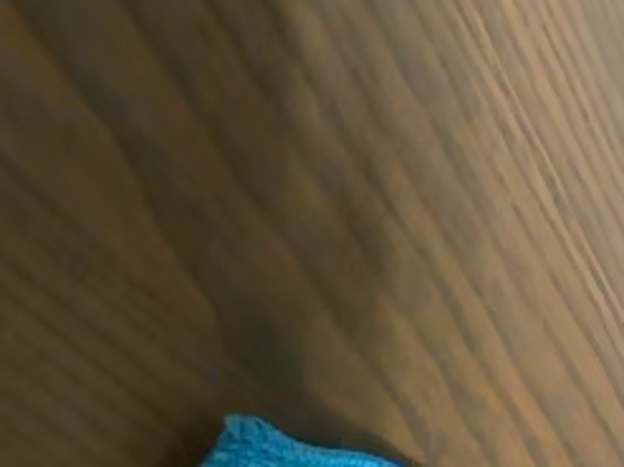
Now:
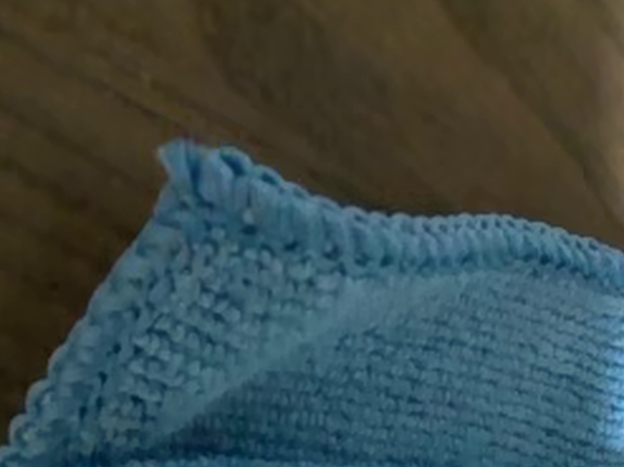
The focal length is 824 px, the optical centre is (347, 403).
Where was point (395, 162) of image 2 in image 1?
[298, 393]
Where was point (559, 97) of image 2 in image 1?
[388, 366]
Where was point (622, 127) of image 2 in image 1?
[421, 384]
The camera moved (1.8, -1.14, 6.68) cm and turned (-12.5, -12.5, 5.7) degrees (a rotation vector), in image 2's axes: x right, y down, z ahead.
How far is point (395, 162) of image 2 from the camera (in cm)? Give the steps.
Match in image 1: (298, 393)
Lens distortion: small
Corrected for the turn = (298, 393) rotated by (12.5, 12.5, -5.7) degrees = (470, 204)
Shift in x = 470 - 395 = 75 px
Pixels from centre = 470 - 347 = 123 px
Depth = (focal length * move right - pixels from centre * move ahead) / shift = (824 * 1.8 - 123 * 6.68) / 75 = (1483.2 - 821.64) / 75 = 661.56 / 75 = 8.8 cm
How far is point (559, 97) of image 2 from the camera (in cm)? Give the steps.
Match in image 1: (388, 366)
Lens distortion: small
Corrected for the turn = (388, 366) rotated by (12.5, 12.5, -5.7) degrees = (565, 162)
Shift in y = 162 - 97 = 65 px
Pixels from centre = 162 - 403 = -241 px
Depth = (focal length * move down - pixels from centre * move ahead) / shift = (824 * (-1.14) - (-241) * 6.68) / 65 = (-939.36 - (-1609.88)) / 65 = 670.52 / 65 = 10.3 cm
